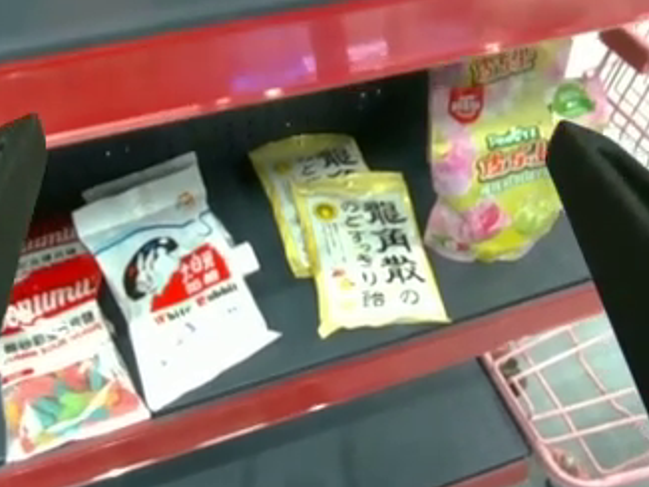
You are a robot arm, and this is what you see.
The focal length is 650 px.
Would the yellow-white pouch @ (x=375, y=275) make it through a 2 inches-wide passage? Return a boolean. False
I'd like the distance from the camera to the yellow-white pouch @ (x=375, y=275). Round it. 26 inches
